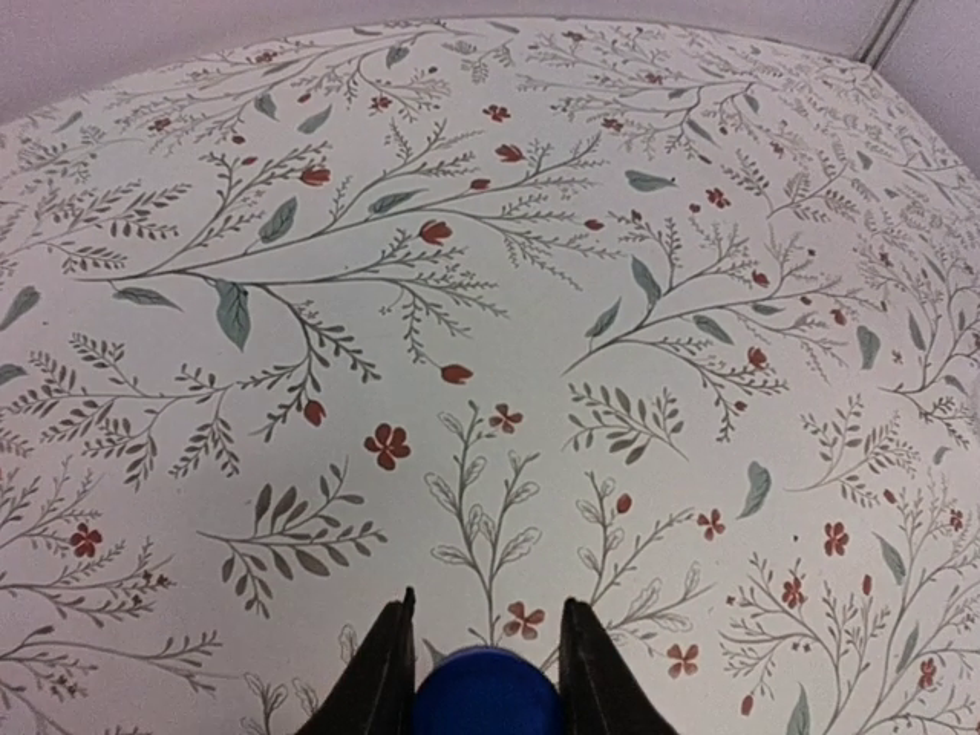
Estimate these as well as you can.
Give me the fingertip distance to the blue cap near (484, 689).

Approx. 0.013 metres.

